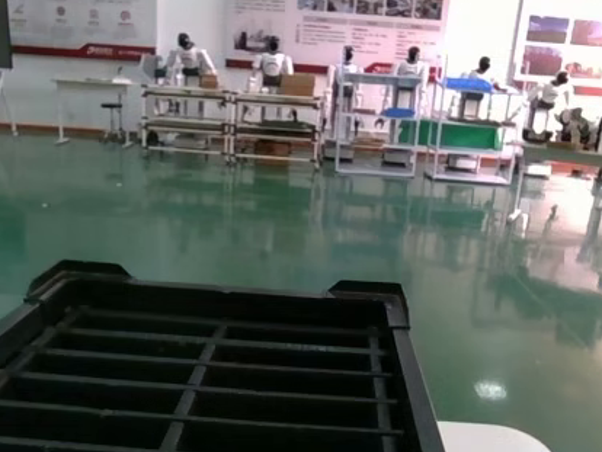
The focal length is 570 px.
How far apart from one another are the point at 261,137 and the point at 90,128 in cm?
211.2

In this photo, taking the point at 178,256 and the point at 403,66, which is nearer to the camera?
the point at 178,256

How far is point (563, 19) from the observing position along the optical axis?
584.3cm

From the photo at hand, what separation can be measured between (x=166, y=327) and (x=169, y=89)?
5743mm

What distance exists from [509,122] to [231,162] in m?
2.76

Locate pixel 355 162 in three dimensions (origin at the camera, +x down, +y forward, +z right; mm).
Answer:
(-667, 6050, 573)

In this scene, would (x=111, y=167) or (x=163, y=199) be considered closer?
(x=163, y=199)

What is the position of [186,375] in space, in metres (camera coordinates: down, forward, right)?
(0.118, 0.442, -0.090)

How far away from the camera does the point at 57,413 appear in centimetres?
37.6

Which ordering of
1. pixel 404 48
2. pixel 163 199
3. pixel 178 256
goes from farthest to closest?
1. pixel 404 48
2. pixel 163 199
3. pixel 178 256

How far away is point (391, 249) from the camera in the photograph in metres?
3.66

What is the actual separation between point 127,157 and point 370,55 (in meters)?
2.75

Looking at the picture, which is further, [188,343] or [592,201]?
[592,201]

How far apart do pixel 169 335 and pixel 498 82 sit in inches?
238.28

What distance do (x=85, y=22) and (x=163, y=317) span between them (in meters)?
6.64

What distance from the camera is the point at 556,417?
194.8cm

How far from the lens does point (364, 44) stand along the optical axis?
242.08 inches

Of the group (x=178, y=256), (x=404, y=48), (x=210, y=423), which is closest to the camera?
(x=210, y=423)

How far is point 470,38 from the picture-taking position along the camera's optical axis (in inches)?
237.16

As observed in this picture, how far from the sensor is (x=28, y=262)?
3020 mm

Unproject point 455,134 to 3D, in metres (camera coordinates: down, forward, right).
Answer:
(-0.864, 5.437, 1.467)

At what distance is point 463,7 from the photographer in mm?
5967

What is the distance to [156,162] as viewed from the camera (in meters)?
5.81
